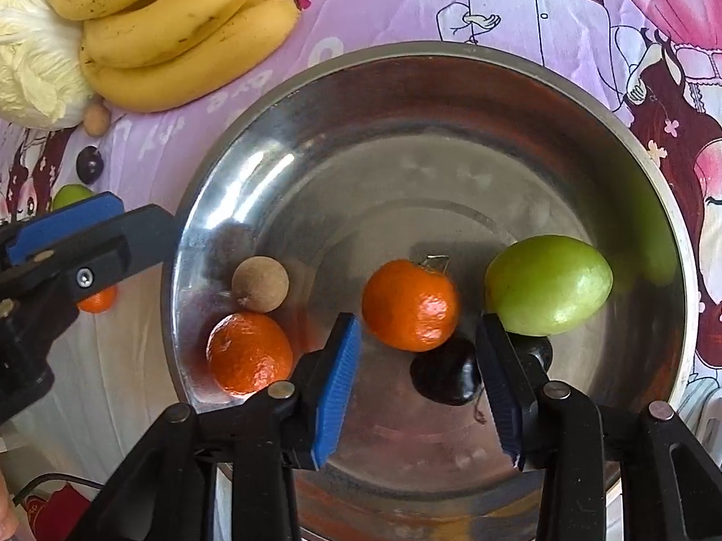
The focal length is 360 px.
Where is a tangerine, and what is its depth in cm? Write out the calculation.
Position in the image: (409, 302)
Edge pixels: (363, 290), (456, 324)
Apparent size = √((456 − 363)² + (324 − 290)²) = 99 px
Actual size ≈ 3.6 cm
Depth = focal length × actual size / apparent size = 360 × 3.6 / 99 = 13.1 cm
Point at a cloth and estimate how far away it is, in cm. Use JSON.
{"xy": [646, 13], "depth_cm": 15.9}
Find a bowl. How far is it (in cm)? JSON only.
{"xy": [415, 152], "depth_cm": 16.3}
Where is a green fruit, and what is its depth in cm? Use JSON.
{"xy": [546, 284], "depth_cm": 12.0}
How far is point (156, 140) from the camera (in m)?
0.191
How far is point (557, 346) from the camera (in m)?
0.144
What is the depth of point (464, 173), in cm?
15.9
